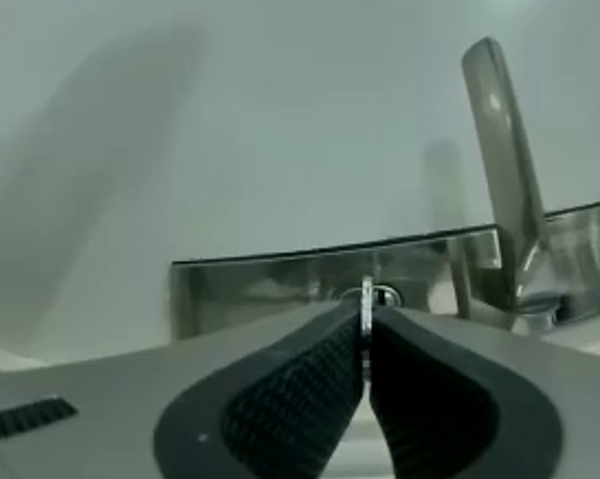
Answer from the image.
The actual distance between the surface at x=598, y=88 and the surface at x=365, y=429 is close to twenty-seven centimetres.
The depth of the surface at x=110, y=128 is twenty-six centimetres.
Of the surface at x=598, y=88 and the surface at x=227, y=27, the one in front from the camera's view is the surface at x=598, y=88.
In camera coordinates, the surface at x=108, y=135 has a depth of twenty-six centimetres.
